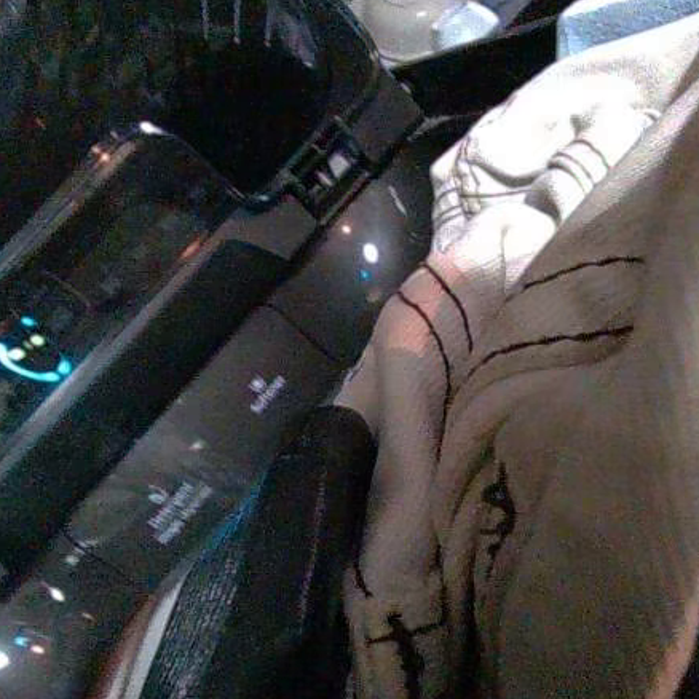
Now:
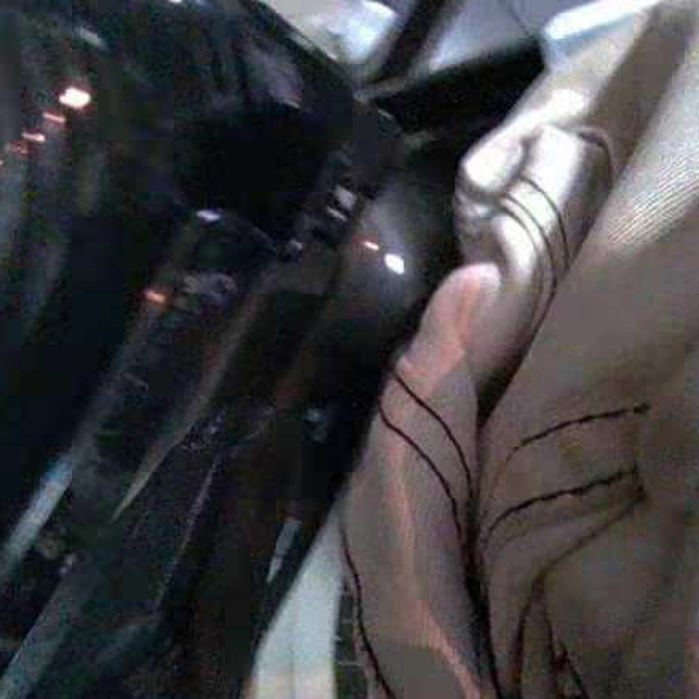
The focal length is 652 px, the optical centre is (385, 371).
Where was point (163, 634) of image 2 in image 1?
moved
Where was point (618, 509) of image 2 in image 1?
on the gripper
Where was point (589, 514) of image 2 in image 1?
on the gripper
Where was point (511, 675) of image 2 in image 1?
on the gripper
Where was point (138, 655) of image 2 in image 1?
on the gripper
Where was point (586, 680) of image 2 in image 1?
on the gripper
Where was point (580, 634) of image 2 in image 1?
on the gripper
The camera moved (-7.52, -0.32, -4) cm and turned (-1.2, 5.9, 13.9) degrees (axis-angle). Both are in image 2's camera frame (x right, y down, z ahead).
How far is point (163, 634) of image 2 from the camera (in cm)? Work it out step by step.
Same point in image 1: it moved, so can't triangulate
Depth by eye ≈ 6.5 cm
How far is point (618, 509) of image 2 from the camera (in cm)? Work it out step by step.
Same point in image 1: it moves with the camera, so can't triangulate
Depth by eye ≈ 7.3 cm
